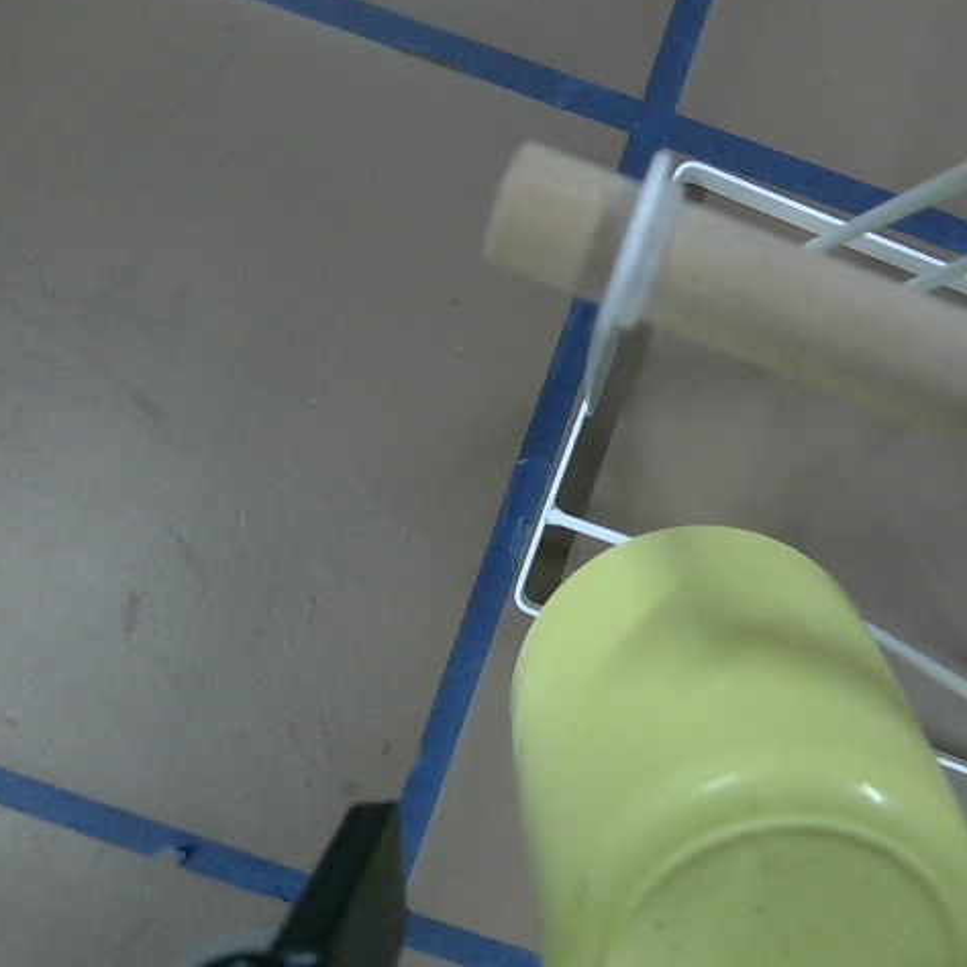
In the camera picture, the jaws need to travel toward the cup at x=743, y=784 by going up.
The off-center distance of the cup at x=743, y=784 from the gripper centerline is 0.3 cm right.
